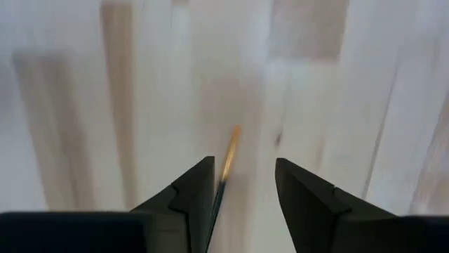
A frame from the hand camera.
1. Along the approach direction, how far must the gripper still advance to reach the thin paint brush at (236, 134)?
about 3.5 cm
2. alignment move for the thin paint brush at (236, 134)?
left 0.4 cm, up 0.2 cm
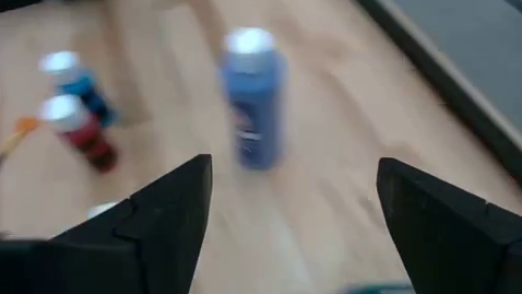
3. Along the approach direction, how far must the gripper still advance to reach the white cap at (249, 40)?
about 15.7 cm
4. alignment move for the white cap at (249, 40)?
left 2.1 cm, up 1.3 cm
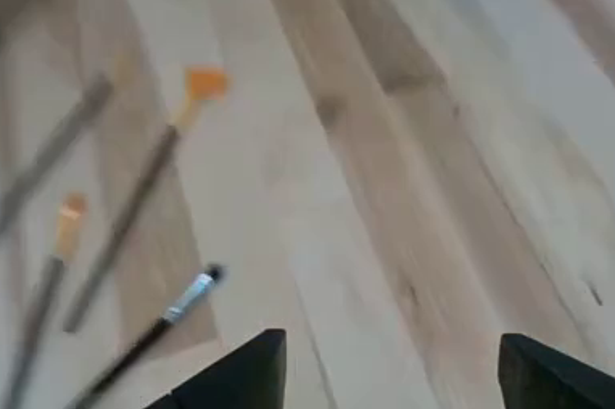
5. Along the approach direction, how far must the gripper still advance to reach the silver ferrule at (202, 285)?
about 15.1 cm
